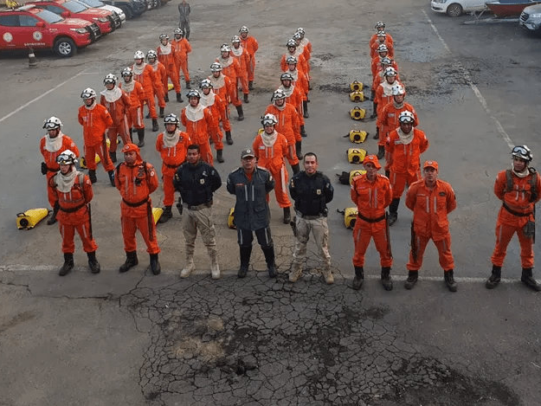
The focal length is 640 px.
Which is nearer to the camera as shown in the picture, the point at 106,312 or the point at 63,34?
the point at 106,312

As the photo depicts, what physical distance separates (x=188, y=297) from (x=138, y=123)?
6211mm

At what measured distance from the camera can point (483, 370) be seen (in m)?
6.38

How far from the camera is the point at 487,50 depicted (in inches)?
827

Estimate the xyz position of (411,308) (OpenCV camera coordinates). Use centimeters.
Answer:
(166, 124, 749)

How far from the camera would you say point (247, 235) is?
8155 mm

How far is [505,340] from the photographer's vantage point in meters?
6.83

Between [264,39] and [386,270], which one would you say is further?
[264,39]

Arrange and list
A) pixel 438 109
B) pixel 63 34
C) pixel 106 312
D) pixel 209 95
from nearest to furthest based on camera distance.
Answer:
pixel 106 312, pixel 209 95, pixel 438 109, pixel 63 34

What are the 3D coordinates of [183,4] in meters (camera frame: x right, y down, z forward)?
(-3.17, -7.21, 23.34)

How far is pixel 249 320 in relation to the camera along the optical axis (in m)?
7.40

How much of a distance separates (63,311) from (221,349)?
2.17 meters

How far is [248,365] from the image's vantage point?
6.61m

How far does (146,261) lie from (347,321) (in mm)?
3095

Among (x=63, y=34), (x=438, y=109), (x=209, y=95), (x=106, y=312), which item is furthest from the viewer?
(x=63, y=34)

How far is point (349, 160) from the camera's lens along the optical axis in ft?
40.4

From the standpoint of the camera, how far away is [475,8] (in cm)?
2711

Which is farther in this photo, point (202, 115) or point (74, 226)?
point (202, 115)

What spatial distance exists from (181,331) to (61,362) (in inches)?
51.3

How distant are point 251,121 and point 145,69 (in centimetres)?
269

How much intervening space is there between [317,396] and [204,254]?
11.1 ft

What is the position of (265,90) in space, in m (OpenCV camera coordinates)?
(-0.14, -3.11, 17.72)

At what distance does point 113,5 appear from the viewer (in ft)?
94.8
